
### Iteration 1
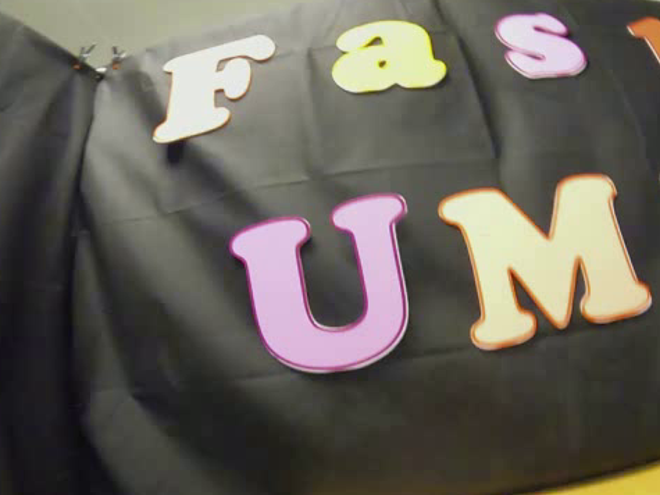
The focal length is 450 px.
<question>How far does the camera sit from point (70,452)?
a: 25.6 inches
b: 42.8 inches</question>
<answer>a: 25.6 inches</answer>

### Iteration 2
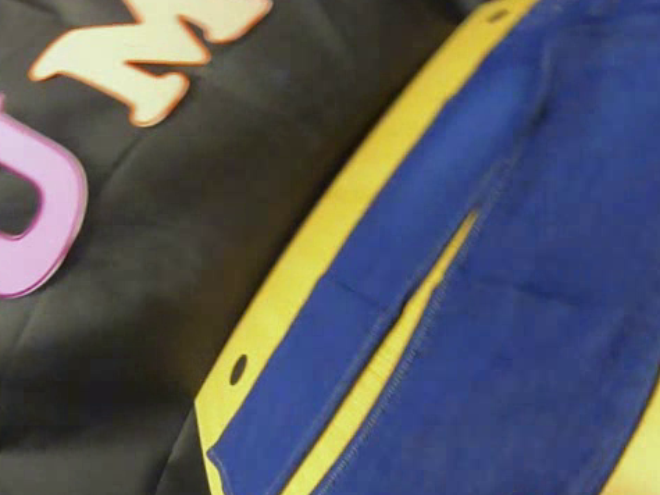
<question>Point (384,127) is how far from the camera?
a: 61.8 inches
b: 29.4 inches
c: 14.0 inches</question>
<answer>b: 29.4 inches</answer>

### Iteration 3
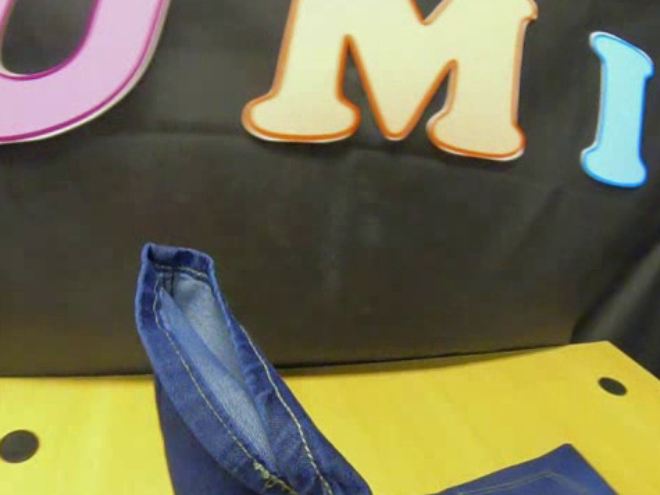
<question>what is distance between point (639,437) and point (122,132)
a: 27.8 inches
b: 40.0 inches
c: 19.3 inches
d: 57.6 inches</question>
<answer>a: 27.8 inches</answer>
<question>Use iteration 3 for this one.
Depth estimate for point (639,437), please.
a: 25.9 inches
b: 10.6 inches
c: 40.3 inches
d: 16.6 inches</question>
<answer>d: 16.6 inches</answer>
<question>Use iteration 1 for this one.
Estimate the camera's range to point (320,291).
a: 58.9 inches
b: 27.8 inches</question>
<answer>b: 27.8 inches</answer>
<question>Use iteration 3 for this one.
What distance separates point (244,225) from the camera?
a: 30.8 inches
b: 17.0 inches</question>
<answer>b: 17.0 inches</answer>
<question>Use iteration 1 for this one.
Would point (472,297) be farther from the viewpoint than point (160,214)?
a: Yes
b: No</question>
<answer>b: No</answer>
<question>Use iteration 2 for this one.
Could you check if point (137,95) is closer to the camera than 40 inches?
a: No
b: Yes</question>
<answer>b: Yes</answer>
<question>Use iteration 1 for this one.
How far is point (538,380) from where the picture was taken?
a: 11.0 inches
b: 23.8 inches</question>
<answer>b: 23.8 inches</answer>
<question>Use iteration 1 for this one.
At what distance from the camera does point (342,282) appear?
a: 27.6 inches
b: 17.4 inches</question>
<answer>a: 27.6 inches</answer>
